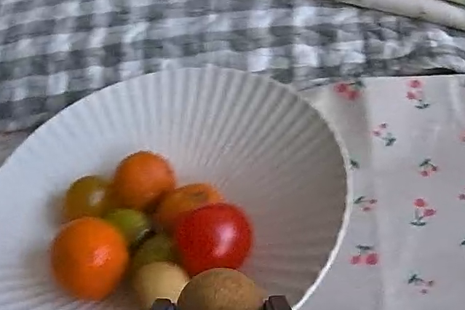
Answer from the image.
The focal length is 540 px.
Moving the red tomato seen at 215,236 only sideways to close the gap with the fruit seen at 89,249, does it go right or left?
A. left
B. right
A
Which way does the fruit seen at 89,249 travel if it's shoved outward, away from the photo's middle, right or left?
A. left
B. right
A
